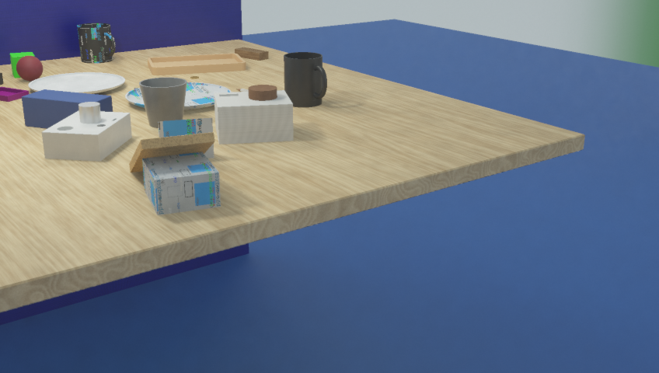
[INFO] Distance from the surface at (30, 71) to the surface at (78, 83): 0.111 m
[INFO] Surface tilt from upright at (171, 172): 90°
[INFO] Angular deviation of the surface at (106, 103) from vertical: 0°
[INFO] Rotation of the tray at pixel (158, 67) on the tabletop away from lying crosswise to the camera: 18°
